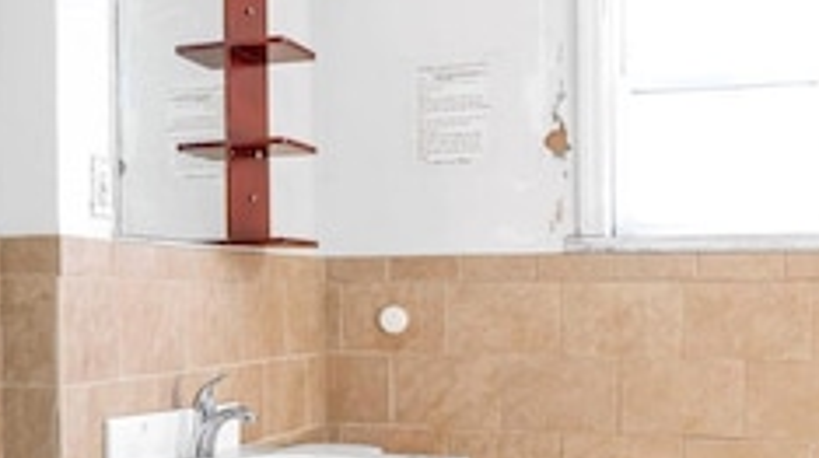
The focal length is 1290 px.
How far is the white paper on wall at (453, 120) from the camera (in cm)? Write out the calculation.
Edges: (453, 62), (453, 164)
True span ≈ 29.2 cm
Span in pixels = 164 − 62 = 102 px
Depth = focal length × true span / span in pixels = 1290 × 29.2 / 102 = 369.3 cm
